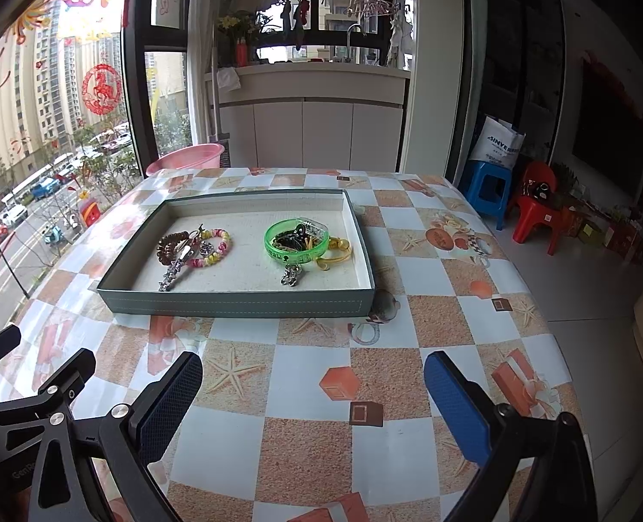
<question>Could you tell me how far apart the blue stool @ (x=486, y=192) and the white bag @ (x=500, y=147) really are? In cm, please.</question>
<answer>35.0 cm</answer>
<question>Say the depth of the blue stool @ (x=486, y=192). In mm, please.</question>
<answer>1472 mm</answer>
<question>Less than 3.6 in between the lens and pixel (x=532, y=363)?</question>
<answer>no</answer>
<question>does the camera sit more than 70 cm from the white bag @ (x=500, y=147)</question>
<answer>yes</answer>
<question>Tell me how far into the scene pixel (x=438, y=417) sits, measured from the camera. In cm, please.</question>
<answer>16.4 cm</answer>
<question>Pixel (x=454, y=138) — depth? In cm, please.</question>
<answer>125.1 cm</answer>
